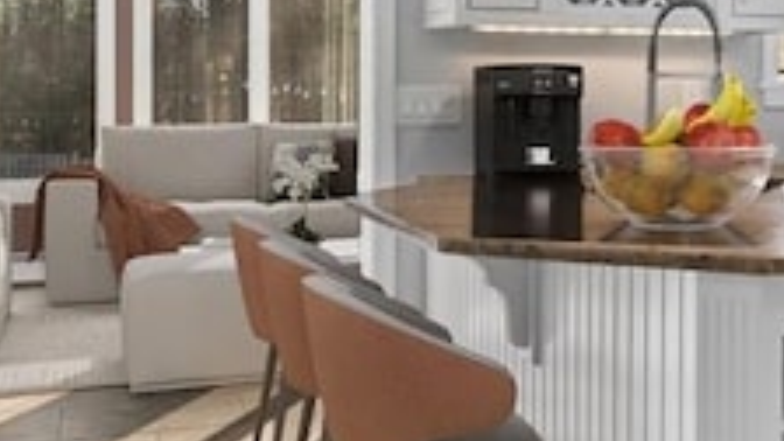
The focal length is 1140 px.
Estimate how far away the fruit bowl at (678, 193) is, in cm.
214.6
